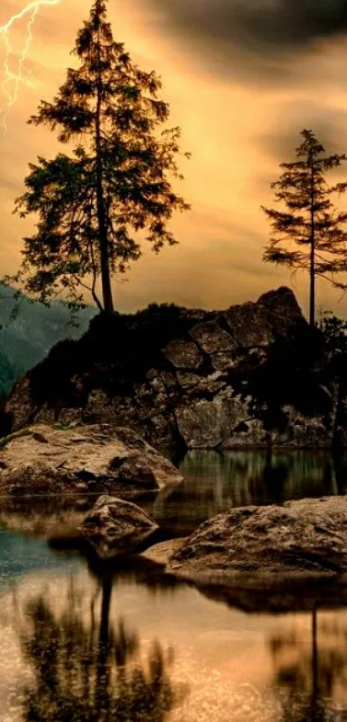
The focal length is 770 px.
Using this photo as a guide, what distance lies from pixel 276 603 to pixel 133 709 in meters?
2.77

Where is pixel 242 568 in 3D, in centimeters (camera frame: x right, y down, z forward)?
(76, 229, 847)

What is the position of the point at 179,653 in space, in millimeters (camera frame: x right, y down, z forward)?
(40, 2104, 5534)

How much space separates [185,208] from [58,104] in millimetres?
8997

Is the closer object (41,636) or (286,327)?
(41,636)

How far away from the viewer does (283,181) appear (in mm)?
49299

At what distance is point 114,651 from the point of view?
18.4ft

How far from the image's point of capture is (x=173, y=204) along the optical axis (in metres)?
43.9

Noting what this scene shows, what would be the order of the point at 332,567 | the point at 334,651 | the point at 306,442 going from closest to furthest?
1. the point at 334,651
2. the point at 332,567
3. the point at 306,442

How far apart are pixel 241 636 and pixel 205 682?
1096 millimetres

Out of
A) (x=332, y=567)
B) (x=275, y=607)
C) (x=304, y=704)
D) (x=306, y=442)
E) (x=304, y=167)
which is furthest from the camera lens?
(x=304, y=167)

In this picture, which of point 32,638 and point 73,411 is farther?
point 73,411

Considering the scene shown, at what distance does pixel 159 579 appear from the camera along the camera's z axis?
8066 mm

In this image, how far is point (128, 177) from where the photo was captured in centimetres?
4173

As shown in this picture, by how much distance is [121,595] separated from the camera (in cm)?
736

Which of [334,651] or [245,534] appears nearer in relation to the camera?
[334,651]

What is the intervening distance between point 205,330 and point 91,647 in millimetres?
35223

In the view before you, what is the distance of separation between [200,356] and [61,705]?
3510 cm

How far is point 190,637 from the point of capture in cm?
594

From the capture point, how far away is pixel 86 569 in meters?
8.59

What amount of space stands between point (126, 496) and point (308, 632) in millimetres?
9916

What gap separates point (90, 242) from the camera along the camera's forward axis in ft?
138

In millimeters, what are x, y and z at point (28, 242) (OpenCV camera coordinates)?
(-7925, -6471, 42064)
